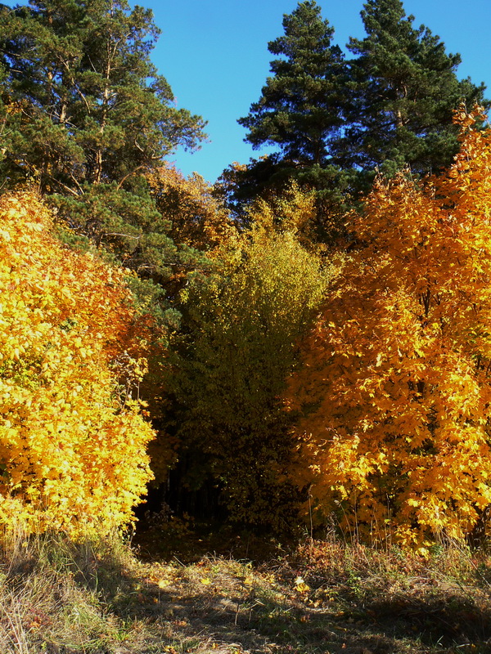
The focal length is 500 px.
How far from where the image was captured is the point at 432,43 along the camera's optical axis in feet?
73.0

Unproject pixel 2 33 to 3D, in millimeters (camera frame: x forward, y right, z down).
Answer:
(17062, -8248, -9939)

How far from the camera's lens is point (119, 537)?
7086mm

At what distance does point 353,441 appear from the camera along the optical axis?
6805mm

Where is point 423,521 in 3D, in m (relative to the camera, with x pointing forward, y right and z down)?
(6.39, 2.26, 2.48)

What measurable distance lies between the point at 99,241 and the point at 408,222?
465 inches

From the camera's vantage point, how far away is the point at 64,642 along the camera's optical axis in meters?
4.08

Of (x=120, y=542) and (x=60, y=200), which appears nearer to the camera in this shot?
(x=120, y=542)

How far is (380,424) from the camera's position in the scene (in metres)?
7.52

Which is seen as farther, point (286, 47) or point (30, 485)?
point (286, 47)

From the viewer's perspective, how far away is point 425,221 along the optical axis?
756 cm

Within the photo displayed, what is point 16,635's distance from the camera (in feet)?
12.8

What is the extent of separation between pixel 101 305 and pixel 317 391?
165 inches

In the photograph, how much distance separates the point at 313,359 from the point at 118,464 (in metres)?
3.65

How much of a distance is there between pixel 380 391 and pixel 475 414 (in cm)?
132

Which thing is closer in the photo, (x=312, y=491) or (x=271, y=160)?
(x=312, y=491)

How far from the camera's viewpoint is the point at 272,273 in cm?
1495

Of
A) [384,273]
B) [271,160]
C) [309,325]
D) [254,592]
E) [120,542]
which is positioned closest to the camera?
[254,592]

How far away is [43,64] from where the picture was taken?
17.3 metres

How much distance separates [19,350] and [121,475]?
2323 mm

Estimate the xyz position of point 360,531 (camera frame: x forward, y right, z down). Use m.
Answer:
(7.54, 1.72, 3.07)

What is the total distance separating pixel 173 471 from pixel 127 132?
40.3ft

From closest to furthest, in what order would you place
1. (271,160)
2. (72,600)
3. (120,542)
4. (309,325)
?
(72,600) < (120,542) < (309,325) < (271,160)
